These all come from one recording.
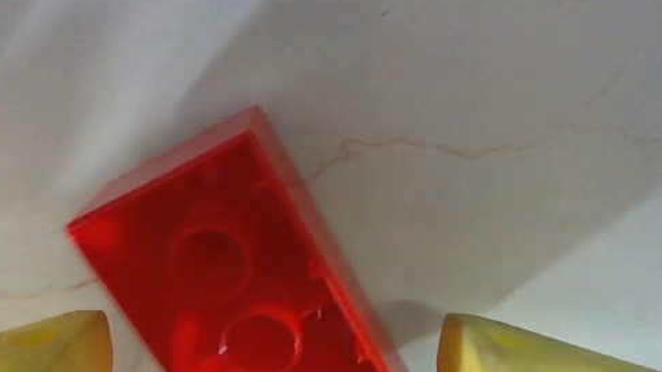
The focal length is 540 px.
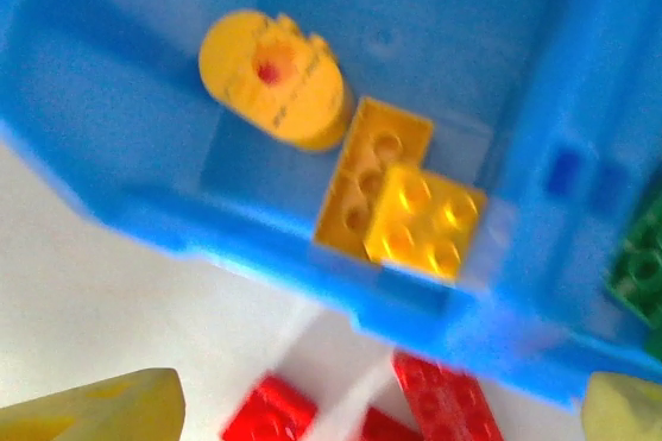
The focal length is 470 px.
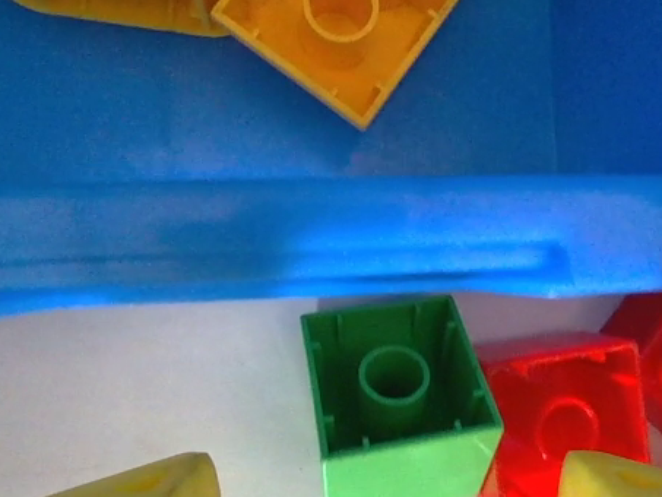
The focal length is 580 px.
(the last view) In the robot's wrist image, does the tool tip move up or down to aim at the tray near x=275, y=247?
up
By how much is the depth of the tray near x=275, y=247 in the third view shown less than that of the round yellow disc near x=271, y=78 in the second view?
11.7 cm
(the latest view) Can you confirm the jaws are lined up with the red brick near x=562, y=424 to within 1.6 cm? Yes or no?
no
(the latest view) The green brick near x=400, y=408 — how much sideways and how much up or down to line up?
right 0.2 cm / up 0.5 cm
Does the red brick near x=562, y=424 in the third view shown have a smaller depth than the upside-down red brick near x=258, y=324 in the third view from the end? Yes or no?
no
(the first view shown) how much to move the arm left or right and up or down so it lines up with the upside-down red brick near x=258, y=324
left 0.3 cm / up 0.7 cm
